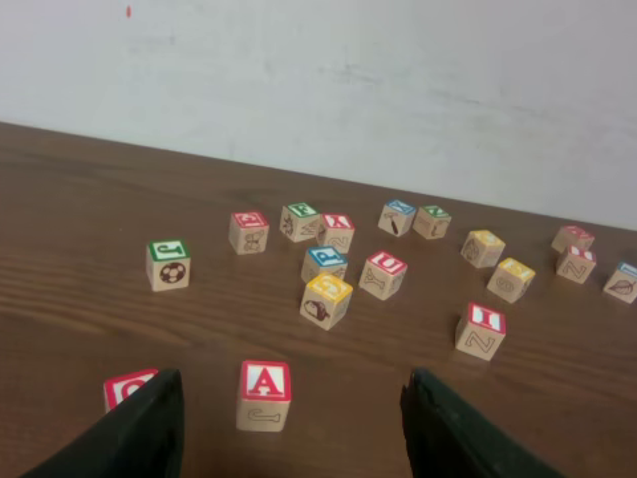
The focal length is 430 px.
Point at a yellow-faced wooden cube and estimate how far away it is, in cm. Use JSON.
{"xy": [483, 246], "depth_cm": 47.0}
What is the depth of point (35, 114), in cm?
58.6
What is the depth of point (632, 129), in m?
0.59
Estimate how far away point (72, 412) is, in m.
0.26
